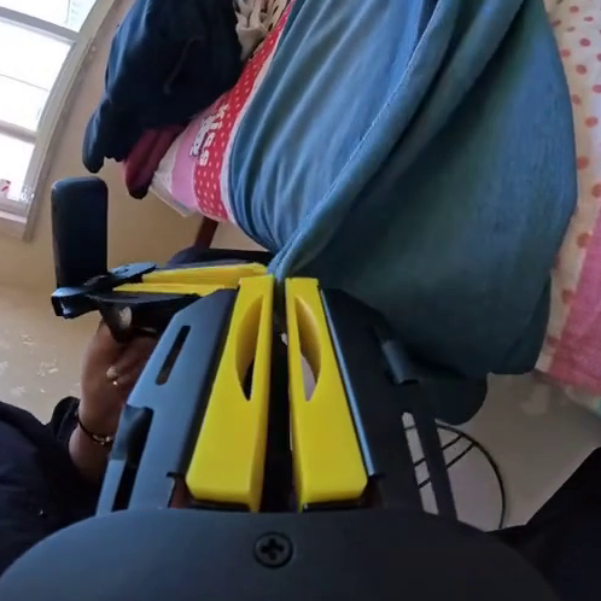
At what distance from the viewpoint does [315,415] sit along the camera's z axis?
7.4 cm

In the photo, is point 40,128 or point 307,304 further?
point 40,128

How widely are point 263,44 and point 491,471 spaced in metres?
1.070

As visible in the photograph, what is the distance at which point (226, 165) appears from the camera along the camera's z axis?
0.432 meters

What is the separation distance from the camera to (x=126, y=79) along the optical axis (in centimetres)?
46.2

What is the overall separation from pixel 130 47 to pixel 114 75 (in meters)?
0.075

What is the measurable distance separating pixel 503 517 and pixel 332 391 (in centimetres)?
97.2

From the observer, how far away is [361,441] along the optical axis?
6.9cm

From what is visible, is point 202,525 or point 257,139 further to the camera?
point 257,139

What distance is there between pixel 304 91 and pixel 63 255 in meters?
0.295

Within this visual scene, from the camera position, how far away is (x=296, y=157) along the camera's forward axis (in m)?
0.319

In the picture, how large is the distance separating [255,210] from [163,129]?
0.420 m

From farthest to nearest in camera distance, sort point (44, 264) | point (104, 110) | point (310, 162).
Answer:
point (44, 264), point (104, 110), point (310, 162)

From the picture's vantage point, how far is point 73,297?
0.191 m

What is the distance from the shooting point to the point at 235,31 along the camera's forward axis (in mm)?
468

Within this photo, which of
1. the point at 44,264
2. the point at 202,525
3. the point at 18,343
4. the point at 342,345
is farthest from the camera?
the point at 44,264

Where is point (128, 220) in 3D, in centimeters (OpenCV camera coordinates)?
(-84.3, -39.3, 149.1)

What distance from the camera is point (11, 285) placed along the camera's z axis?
1210 millimetres

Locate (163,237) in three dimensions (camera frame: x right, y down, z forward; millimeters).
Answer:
(-715, -330, 1649)

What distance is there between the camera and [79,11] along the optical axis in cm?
101.3

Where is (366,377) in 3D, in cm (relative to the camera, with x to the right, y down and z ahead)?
(1.6, 1.9, 8.2)

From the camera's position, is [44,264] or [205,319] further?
[44,264]
